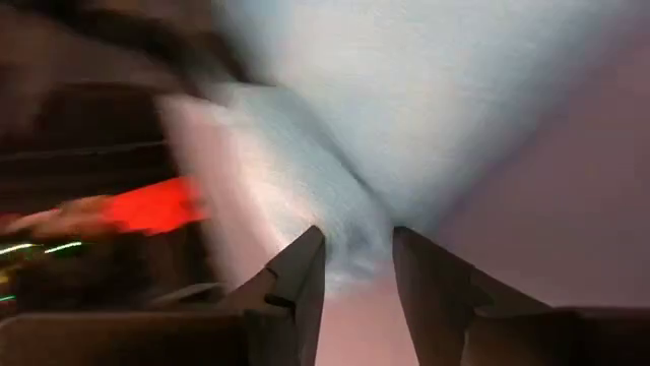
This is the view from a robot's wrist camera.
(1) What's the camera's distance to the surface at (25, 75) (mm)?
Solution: I'd estimate 132 mm.
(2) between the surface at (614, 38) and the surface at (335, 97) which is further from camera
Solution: The surface at (335, 97) is the more distant one.
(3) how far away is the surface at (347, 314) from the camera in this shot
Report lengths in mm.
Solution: About 157 mm from the camera.
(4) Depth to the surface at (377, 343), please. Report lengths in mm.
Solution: 146 mm.
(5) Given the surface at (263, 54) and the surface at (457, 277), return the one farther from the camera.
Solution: That's the surface at (263, 54).
